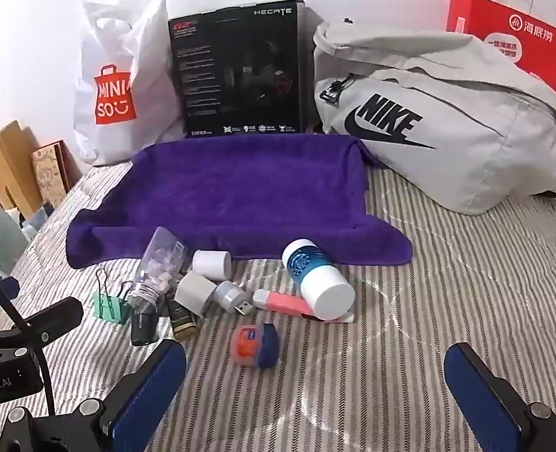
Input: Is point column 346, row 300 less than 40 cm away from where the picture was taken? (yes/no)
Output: Yes
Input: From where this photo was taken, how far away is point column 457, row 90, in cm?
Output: Approximately 28.1 cm
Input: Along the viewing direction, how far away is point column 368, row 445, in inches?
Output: Approximately 6.4 in
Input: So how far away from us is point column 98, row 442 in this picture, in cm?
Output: Approximately 5.0 cm
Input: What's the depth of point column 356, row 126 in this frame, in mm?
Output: Approximately 400 mm
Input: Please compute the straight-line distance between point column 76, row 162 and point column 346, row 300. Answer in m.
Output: Approximately 0.880 m
